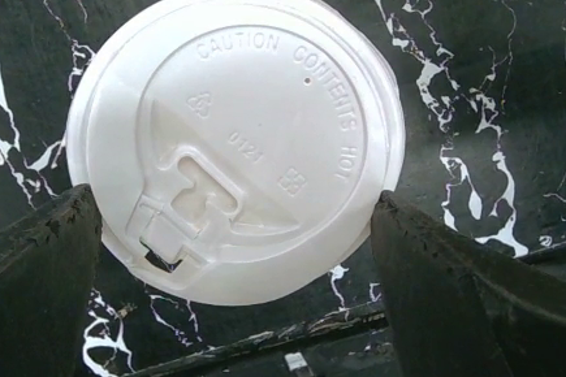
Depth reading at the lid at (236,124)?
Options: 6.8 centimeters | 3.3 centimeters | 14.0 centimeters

14.0 centimeters

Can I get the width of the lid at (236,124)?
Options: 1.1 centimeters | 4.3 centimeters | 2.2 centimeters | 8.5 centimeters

8.5 centimeters

